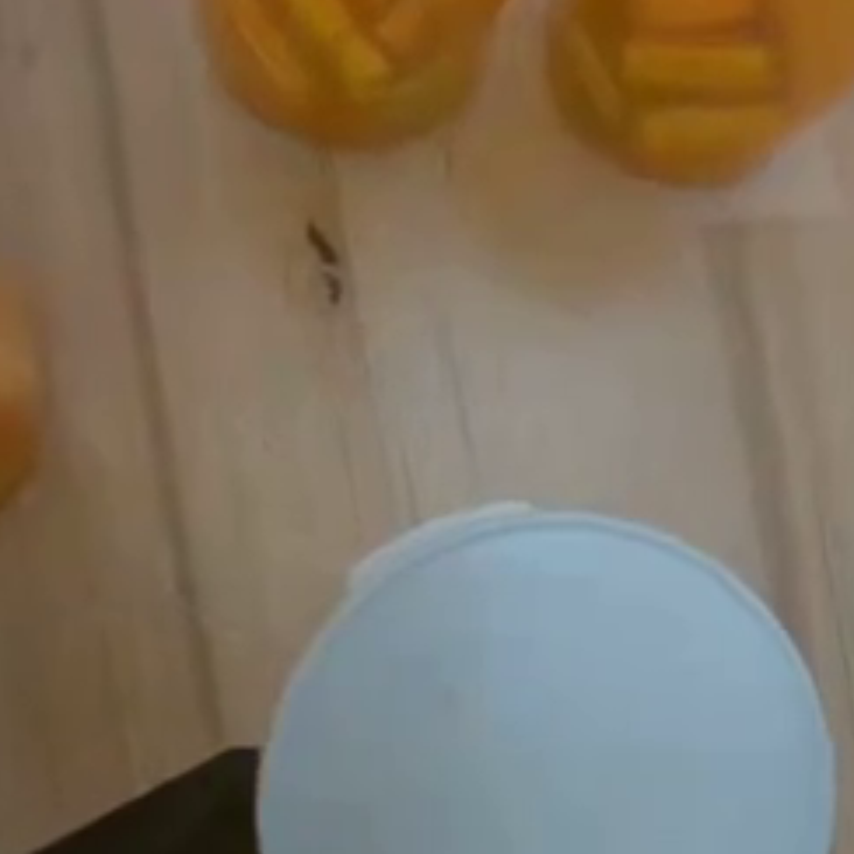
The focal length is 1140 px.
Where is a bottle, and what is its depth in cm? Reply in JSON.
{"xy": [341, 33], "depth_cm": 13.6}
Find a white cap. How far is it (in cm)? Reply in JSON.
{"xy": [551, 768], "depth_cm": 8.3}
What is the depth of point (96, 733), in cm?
14.3
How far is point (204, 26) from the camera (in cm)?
14.4
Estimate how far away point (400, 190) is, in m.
0.15
